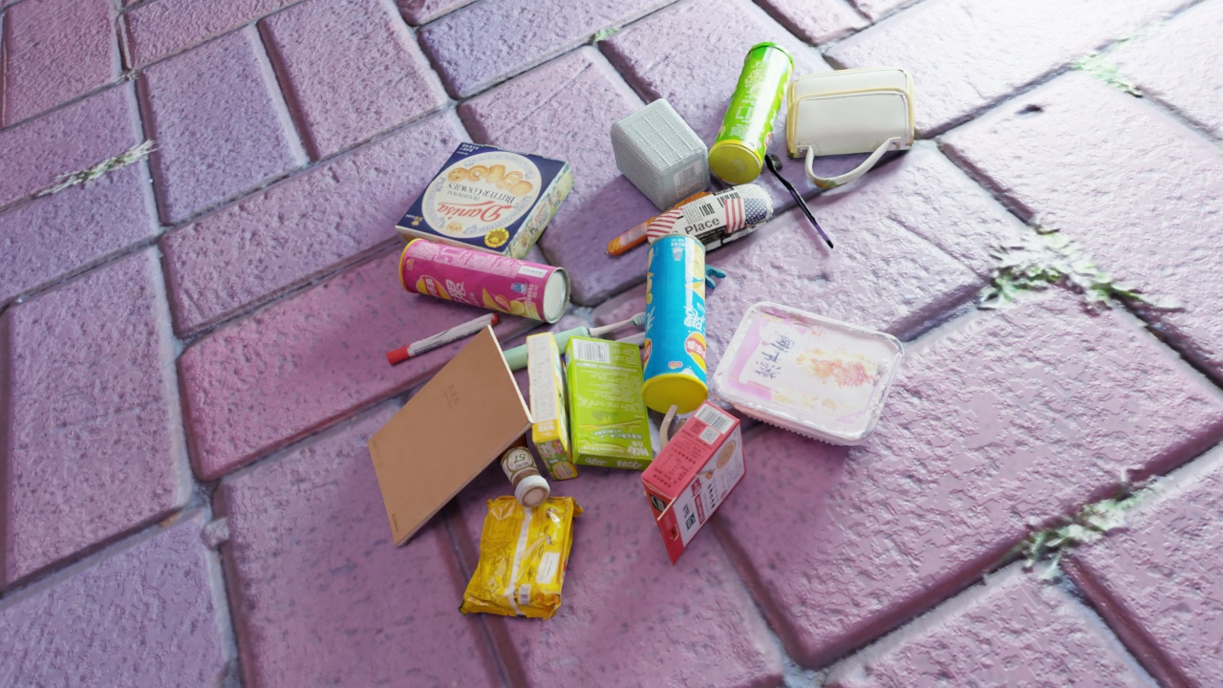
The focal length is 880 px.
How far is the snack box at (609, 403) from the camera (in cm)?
96.0
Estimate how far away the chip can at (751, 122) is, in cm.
118.4
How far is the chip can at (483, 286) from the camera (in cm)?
109.8
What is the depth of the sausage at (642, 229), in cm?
112.9
